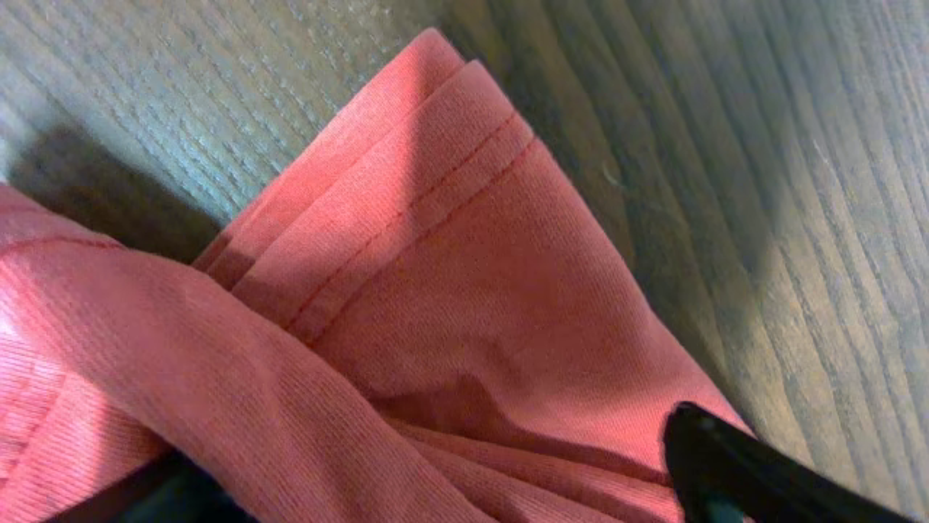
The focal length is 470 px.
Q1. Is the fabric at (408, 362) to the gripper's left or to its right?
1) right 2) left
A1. 2

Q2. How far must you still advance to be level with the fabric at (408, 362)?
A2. 0.014 m.

